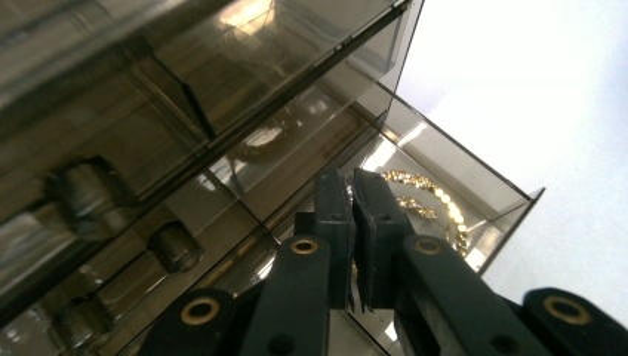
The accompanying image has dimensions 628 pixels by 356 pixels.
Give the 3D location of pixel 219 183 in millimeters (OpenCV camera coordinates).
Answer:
(-26, 1, 88)

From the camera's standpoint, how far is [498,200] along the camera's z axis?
13.1cm

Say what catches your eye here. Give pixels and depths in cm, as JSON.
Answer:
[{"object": "smoky drawer box", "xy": [222, 111], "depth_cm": 7.1}, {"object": "pulled-out drawer", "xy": [511, 195], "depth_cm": 11.9}]

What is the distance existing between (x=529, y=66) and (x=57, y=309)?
9.01 inches

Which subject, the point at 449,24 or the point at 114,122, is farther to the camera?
the point at 449,24

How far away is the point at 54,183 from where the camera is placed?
0.160 feet

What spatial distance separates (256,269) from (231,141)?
0.222 feet

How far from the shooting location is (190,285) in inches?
4.69

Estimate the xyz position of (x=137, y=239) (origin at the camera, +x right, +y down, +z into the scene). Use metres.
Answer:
(-0.042, 0.014, 0.075)

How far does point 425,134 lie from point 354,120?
1.32 inches

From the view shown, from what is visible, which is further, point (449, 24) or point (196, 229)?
point (449, 24)

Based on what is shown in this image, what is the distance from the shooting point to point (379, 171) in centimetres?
14.8

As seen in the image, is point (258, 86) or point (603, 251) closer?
point (258, 86)

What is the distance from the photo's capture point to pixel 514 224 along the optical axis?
109 millimetres

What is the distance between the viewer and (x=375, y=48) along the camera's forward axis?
106 mm

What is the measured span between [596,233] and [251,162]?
15.1cm

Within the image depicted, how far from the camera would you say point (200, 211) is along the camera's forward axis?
0.089 m

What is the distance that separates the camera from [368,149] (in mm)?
153
